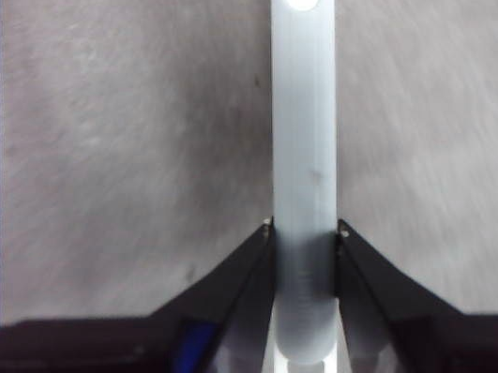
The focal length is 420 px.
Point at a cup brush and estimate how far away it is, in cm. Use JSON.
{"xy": [302, 111], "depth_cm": 11.4}
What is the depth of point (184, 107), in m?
0.267
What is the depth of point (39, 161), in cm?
24.6
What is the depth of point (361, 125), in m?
0.278
